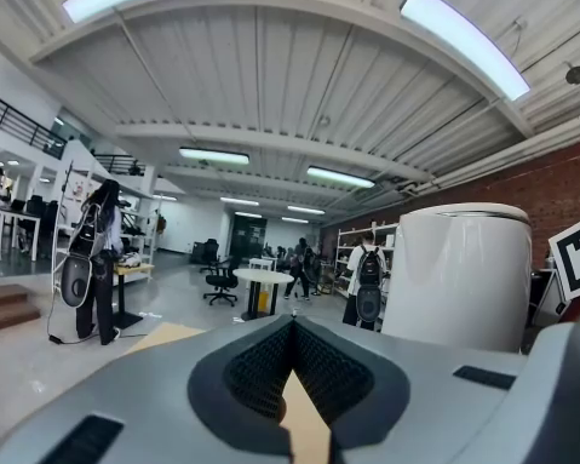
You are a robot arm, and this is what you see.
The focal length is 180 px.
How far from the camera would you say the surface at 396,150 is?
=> About 249 centimeters.
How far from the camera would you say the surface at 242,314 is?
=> About 286 centimeters.
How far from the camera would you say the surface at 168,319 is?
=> About 218 centimeters.
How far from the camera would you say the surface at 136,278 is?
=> About 313 centimeters.
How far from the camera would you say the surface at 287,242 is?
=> About 575 centimeters.
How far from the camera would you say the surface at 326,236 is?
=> About 606 centimeters.
